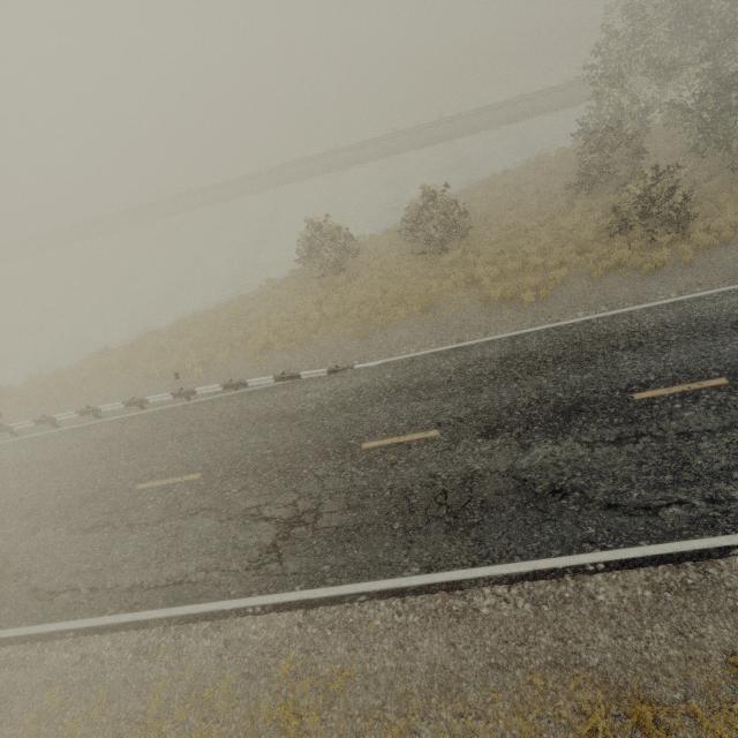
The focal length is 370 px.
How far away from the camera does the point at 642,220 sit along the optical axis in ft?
52.5

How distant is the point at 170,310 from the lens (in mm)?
22141

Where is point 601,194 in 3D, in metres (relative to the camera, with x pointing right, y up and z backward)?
(11.44, 8.60, -18.17)

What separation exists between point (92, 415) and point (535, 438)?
56.0 ft

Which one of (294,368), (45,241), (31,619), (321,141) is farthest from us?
(321,141)

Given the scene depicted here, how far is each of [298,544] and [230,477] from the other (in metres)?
3.27

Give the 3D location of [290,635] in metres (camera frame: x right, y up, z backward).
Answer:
(-1.70, -5.75, -7.95)

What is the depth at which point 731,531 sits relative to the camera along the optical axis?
726 centimetres

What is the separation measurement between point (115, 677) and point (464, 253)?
19.1m

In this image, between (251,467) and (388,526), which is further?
(251,467)

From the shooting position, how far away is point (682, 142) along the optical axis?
64.4 ft

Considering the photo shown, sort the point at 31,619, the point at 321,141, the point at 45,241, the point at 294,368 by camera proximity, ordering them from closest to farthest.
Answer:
the point at 31,619, the point at 294,368, the point at 45,241, the point at 321,141

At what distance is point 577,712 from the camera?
6.14 meters

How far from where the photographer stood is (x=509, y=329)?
1316 cm

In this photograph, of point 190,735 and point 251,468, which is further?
point 251,468

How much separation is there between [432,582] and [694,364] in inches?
356

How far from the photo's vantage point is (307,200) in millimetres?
31469

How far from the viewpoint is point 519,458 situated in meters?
9.30

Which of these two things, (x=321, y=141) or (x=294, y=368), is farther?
(x=321, y=141)

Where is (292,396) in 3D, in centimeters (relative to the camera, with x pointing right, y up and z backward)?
(-272, -96, -1311)

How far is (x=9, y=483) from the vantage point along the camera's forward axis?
13.3 metres
